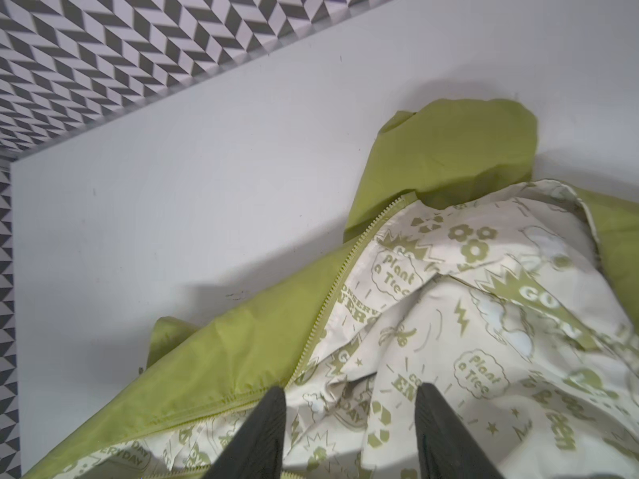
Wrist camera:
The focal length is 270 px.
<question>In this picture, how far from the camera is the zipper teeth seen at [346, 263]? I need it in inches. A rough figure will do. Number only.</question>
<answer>9</answer>
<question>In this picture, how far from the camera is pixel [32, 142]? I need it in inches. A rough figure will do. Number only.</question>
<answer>22</answer>
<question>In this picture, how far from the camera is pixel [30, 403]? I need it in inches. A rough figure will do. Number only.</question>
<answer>21</answer>
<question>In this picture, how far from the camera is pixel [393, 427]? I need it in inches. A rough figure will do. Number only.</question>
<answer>8</answer>
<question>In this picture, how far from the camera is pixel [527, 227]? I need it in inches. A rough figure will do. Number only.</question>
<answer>7</answer>
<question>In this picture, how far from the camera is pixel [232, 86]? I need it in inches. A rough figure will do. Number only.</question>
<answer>16</answer>
